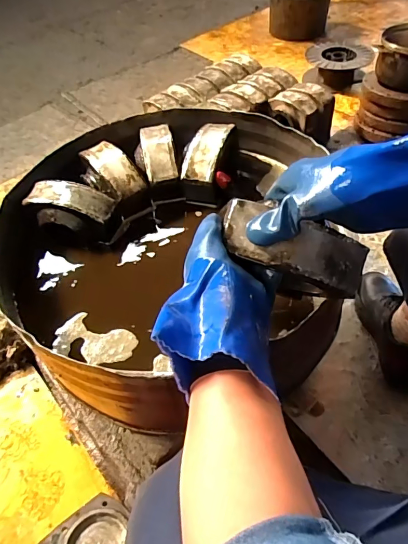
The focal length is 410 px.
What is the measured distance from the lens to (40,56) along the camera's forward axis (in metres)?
2.040

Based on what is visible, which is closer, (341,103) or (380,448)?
(380,448)

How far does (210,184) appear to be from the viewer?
0.725 metres

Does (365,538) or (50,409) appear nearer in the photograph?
(365,538)

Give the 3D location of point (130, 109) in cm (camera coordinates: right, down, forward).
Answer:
(-30.5, -67.3, 168.3)

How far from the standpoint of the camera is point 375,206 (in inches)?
13.96

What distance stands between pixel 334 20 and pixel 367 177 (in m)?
1.994

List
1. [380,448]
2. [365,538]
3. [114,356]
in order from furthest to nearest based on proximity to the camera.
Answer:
1. [380,448]
2. [114,356]
3. [365,538]

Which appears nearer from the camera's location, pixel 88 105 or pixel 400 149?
pixel 400 149

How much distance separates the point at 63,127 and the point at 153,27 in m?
0.890

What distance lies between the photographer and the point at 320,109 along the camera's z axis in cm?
122.1

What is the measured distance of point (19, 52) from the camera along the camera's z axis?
2127mm

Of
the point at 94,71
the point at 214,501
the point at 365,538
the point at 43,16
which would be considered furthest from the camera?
the point at 43,16

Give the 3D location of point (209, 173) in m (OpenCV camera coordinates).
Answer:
(0.010, -0.175, 0.720)

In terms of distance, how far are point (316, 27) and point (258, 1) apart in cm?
52.7

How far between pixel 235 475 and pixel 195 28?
2.263 m

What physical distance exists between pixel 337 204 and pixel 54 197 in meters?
0.499

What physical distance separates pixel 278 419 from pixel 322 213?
18.6 cm

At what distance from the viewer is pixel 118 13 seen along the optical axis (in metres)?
2.279

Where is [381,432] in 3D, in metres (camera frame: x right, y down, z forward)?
(0.340, 0.308, 0.777)

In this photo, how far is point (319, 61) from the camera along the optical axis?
152.5cm

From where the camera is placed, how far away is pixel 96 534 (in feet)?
2.385

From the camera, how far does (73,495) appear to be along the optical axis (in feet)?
2.570
